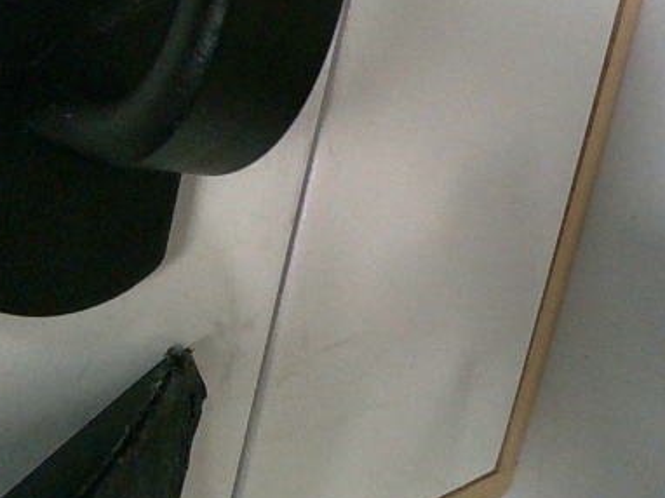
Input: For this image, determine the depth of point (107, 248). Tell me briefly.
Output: 0.083 m or so.
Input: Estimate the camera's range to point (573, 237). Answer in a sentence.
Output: I'd say 0.193 m.
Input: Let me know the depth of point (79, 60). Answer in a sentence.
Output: The depth is 0.072 m.
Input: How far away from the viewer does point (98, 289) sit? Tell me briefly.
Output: Somewhere near 0.085 m.
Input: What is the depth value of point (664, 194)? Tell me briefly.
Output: Depth: 0.182 m.
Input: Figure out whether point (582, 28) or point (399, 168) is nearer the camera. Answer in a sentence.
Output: It's point (399, 168).
